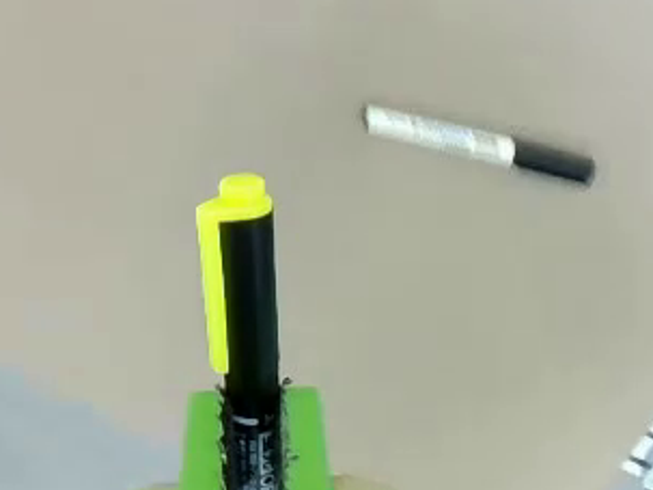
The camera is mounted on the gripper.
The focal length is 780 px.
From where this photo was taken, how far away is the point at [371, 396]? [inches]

The camera is 20.6 inches from the point at [371, 396].

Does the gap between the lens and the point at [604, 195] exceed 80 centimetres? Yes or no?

no

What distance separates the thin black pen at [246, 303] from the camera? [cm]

13.2 centimetres.

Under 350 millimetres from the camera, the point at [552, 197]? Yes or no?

no

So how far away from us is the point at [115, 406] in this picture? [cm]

Its depth is about 55.6 centimetres.

